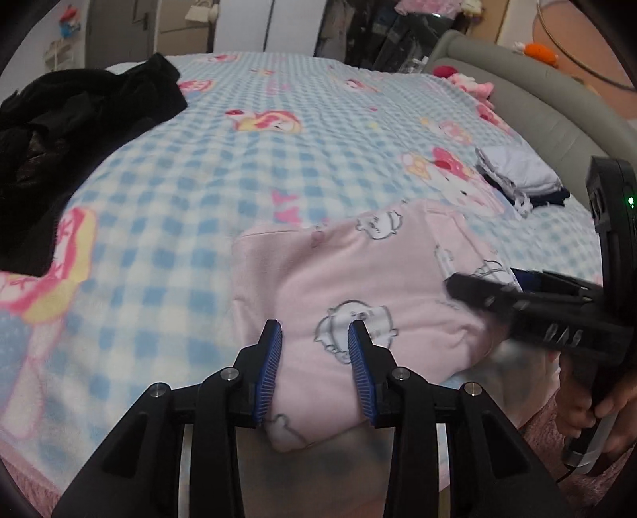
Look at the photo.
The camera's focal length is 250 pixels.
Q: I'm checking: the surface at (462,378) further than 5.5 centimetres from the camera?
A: yes
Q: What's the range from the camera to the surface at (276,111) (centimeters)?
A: 34.5
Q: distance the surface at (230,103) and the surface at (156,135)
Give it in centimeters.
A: 18.8
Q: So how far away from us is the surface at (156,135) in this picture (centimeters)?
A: 21.7
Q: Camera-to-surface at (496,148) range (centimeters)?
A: 36.7
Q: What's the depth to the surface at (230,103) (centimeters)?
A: 34.7
